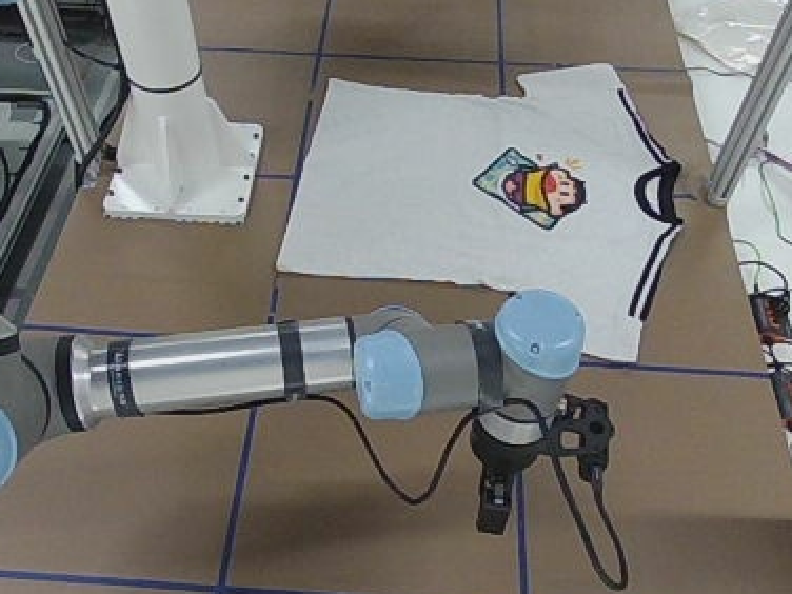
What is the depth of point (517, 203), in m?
1.442
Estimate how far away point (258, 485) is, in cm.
111.2
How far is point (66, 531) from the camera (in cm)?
106.7
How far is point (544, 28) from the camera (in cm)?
177.9
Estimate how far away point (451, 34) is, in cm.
175.9
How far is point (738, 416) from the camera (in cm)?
118.1
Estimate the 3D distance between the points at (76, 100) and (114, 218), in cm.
20.9
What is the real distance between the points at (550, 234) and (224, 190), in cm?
60.2
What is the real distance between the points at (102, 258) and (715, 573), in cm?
109.0
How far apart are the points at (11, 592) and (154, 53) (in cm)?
82.2
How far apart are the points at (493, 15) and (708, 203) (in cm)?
72.1
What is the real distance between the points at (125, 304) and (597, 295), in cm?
79.2
